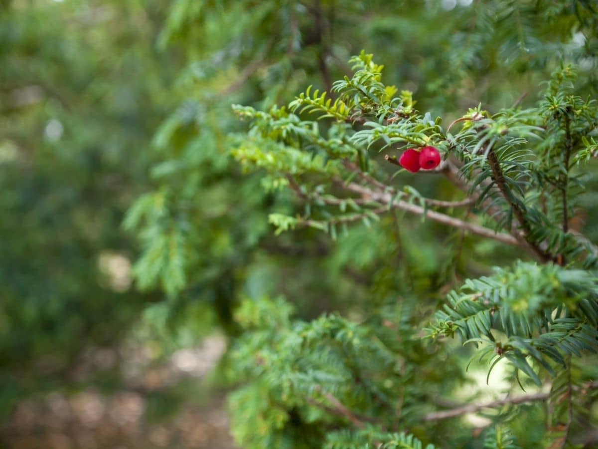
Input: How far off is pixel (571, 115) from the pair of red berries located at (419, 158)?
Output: Roughly 69 mm.
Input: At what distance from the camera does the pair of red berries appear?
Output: Estimated at 247 mm.
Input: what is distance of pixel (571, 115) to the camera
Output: The depth is 255 mm.
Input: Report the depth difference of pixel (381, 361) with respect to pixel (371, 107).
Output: Close to 93 mm.
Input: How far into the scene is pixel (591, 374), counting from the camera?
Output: 336 mm from the camera.
